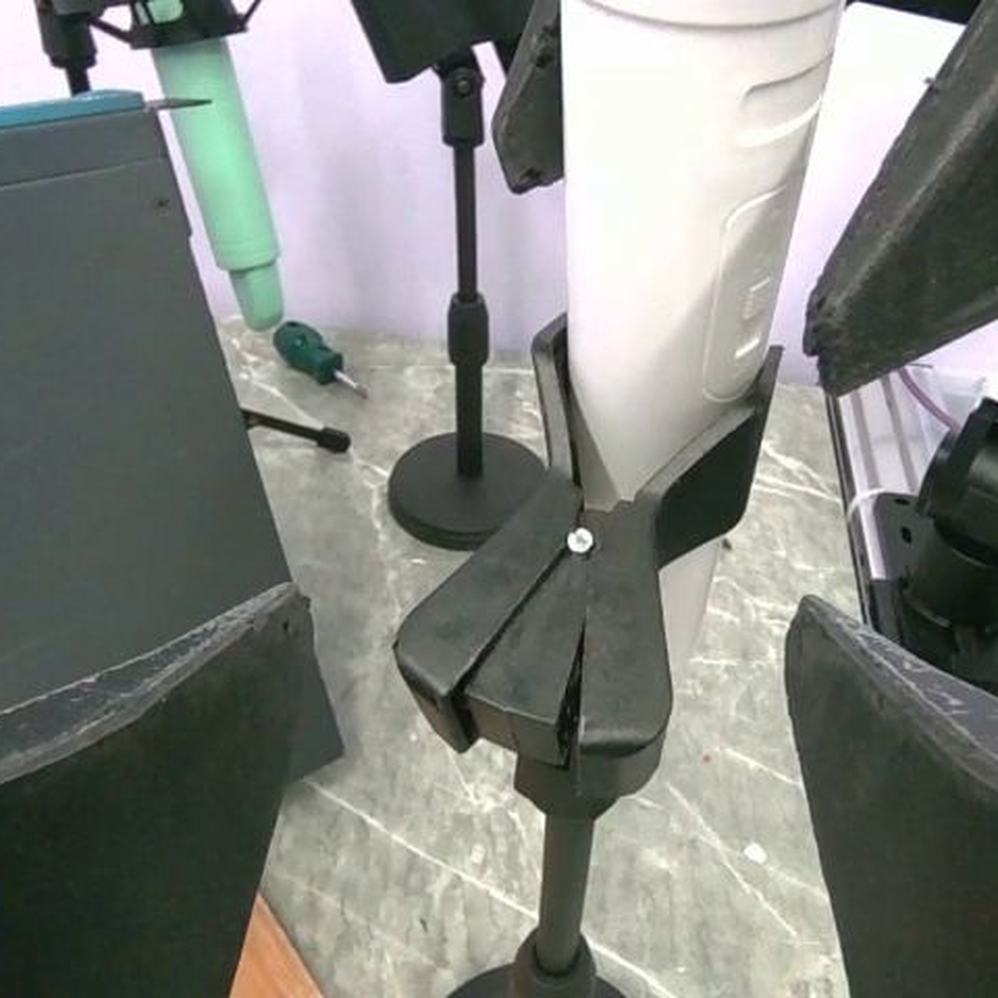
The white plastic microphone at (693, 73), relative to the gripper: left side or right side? right
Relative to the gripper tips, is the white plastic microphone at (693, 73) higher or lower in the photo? higher
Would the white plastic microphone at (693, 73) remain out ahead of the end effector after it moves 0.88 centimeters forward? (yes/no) yes
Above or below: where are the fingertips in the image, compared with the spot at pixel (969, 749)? above
